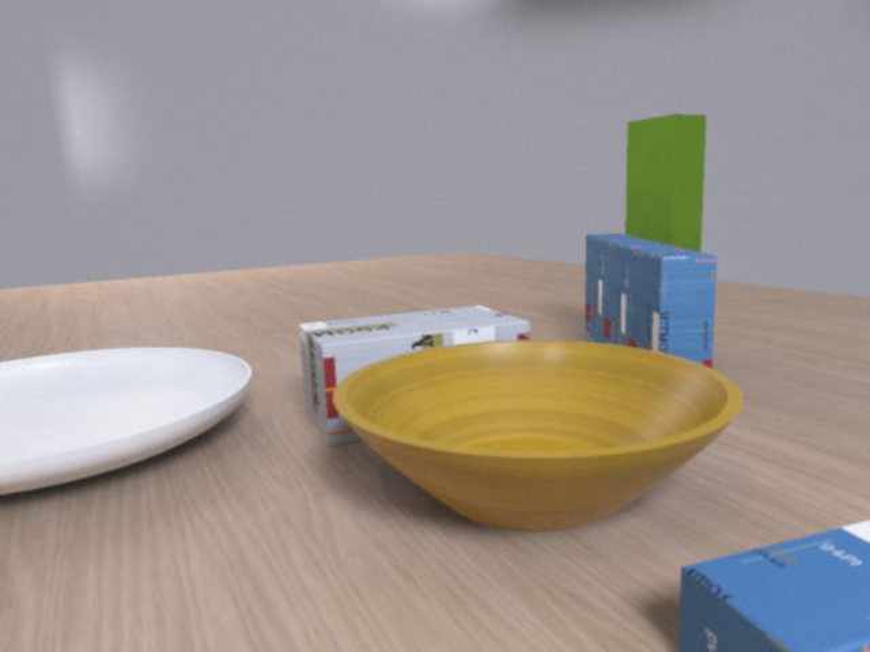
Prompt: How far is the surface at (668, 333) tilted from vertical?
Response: 0 deg

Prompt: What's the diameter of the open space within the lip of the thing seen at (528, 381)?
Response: 13.4cm

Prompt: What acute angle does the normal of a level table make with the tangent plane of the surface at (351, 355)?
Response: 0 deg

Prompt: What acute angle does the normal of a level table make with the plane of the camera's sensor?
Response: 11 deg

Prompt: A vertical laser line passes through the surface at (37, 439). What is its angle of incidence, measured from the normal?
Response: 0 deg

